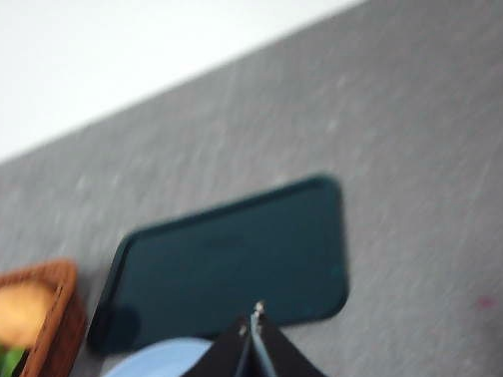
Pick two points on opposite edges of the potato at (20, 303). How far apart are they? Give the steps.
Physical size ≈ 6.6 cm
Edge pixels: (2, 344), (31, 281)
Size in pixels = √((31 − 2)² + (344 − 281)²) = 69 px
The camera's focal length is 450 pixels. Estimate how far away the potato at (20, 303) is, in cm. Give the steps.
Distance from the camera = focal length × physical size / size in pixels = 450 × 6.6 / 69 = 43.0 cm
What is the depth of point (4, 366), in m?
0.457
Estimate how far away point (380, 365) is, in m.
0.309
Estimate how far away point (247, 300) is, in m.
0.391
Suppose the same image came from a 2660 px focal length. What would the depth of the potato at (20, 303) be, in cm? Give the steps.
Distance from the camera = focal length × physical size / size in pixels = 2660 × 6.6 / 69 = 254.4 cm
